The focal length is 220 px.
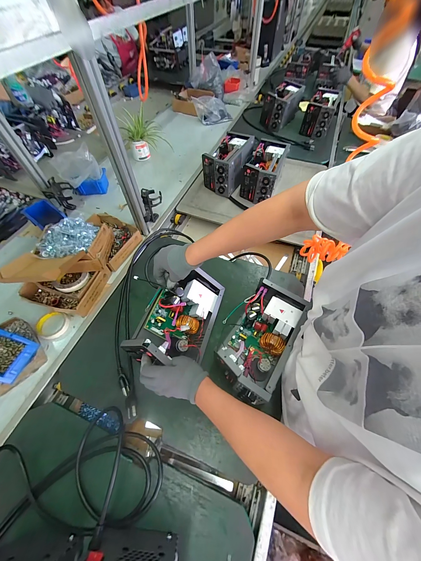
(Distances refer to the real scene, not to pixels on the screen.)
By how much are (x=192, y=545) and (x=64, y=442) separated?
1.147 ft

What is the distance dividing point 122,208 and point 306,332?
892 millimetres

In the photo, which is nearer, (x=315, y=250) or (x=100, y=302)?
(x=315, y=250)

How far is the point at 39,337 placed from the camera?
0.637 m

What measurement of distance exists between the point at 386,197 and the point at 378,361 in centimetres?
17.5

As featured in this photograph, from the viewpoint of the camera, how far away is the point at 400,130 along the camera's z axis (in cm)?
116.5

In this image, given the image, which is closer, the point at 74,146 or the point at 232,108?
the point at 74,146

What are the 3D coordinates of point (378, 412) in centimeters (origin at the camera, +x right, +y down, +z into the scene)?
(15.9, 12.5, 20.4)

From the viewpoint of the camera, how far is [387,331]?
21.8cm

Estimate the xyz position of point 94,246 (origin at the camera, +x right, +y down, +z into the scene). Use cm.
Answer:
(-35.7, -10.6, 66.4)

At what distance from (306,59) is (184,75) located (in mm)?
1037

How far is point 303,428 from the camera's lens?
0.387 m

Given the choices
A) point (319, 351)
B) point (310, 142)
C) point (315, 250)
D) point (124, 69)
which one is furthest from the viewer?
point (124, 69)

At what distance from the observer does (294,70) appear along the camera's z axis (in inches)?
64.28

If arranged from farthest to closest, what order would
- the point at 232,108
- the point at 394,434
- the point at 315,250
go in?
1. the point at 232,108
2. the point at 315,250
3. the point at 394,434

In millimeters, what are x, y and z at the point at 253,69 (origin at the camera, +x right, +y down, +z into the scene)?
(324, -1597, 1627)

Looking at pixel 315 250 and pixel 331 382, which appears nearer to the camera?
pixel 331 382

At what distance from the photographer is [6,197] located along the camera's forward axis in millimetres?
1091

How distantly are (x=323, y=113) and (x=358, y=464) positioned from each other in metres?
1.529

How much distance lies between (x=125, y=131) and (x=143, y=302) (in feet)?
2.923

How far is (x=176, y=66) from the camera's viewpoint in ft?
6.145

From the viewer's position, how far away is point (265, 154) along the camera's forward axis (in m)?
0.956

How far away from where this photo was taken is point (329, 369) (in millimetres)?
321
